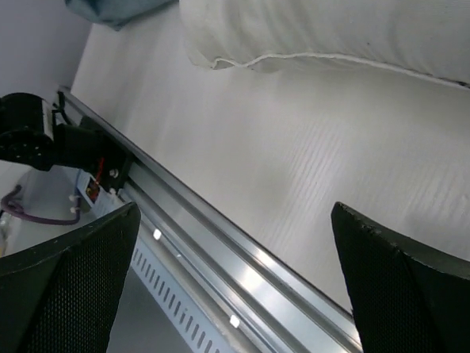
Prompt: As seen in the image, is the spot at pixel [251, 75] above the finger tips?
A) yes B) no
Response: A

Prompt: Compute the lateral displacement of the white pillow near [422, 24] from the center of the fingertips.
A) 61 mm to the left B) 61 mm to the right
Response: B

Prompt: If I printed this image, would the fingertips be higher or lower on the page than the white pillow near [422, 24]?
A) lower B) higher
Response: A

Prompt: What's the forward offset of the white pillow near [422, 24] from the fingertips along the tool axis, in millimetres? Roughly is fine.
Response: 16 mm

